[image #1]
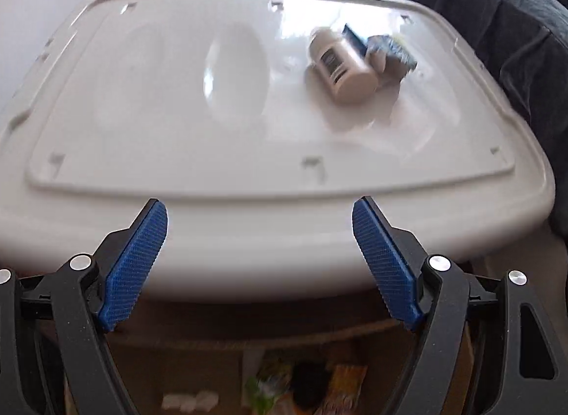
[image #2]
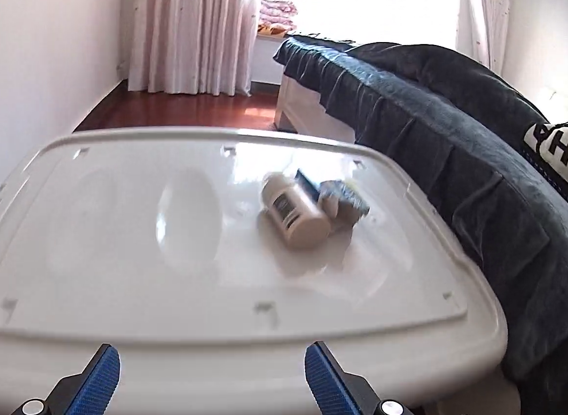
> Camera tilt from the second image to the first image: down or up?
down
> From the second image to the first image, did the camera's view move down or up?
down
